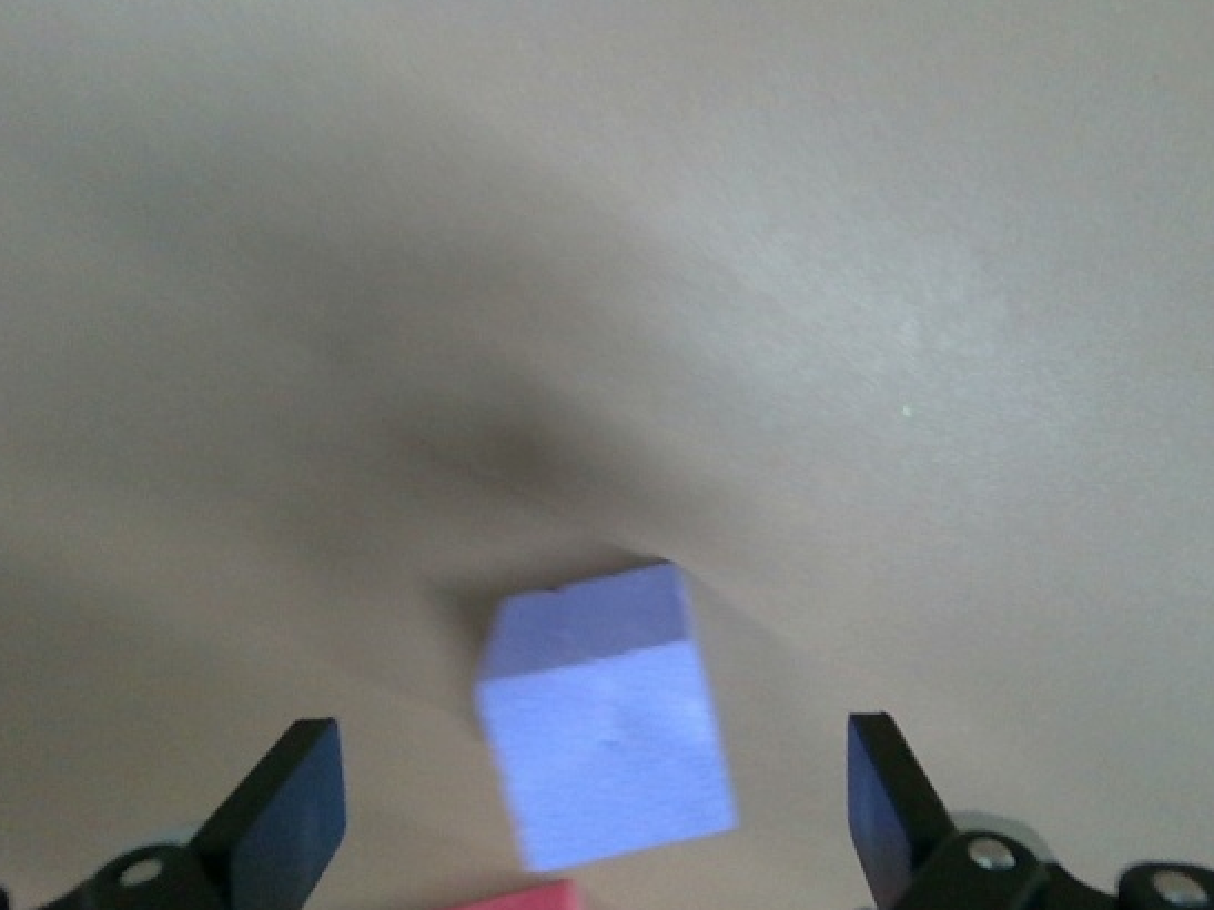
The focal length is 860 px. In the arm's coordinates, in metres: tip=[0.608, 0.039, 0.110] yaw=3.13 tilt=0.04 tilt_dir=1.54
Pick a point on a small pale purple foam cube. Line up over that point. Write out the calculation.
Small pale purple foam cube: pixel (604, 742)
Spot straight below the gripper: (616, 540)
Error right in the image ≈ -0.003 m
Error up in the image ≈ -0.040 m
Image right, in the arm's axes = (cos(yaw), sin(yaw)) = (cos(3.13), sin(3.13)) = (-1.000, 0.012)
Image up, in the arm's axes = (-sin(yaw), cos(yaw)) = (-0.012, -1.000)
Move = error right × image right + error up × image up = -0.003 × (-1.000, 0.012) + (-0.040) × (-0.012, -1.000) = (0.003, 0.040) m
New position = tip + move = (0.608, 0.039) + (0.003, 0.040) = (0.611, 0.079) m
Length of the move = √(0.003² + 0.040²) = 0.040 m
Already lined up (within 0.02 m)? 0.040 ≥ 0.02, so no
